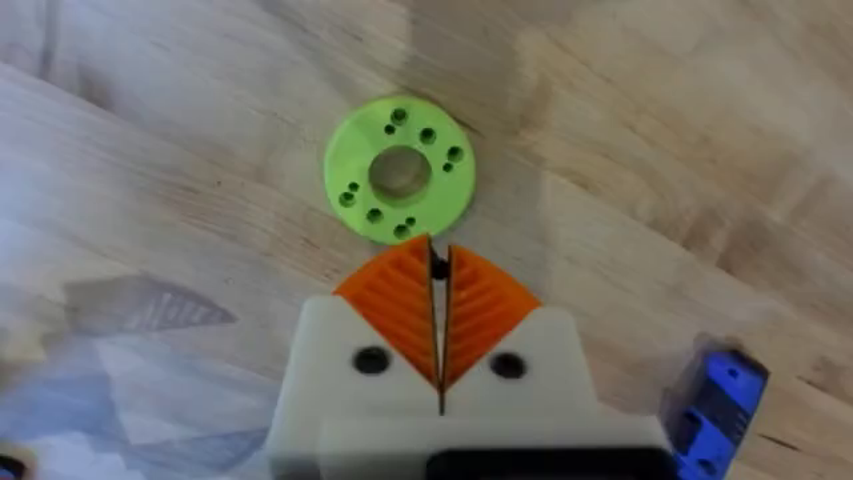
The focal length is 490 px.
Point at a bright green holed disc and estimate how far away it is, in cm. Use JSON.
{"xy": [397, 124], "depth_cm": 27.1}
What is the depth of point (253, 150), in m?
0.29
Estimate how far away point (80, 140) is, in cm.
27.8
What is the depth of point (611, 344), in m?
0.37
